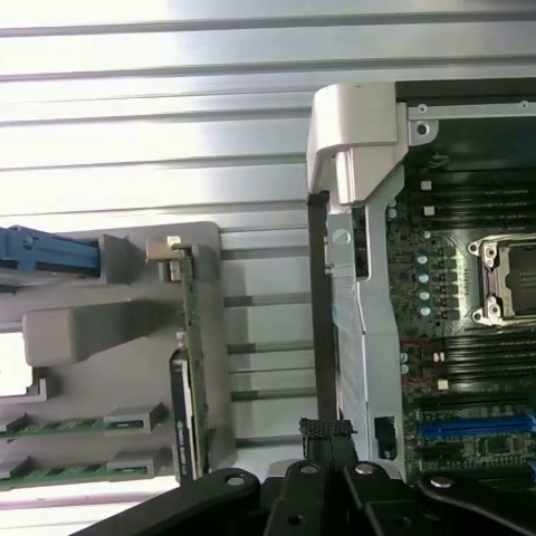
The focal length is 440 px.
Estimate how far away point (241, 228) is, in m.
0.37
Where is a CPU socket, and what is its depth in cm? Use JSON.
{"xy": [533, 281], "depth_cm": 35.8}
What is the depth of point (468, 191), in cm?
35.8
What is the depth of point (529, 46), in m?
0.38
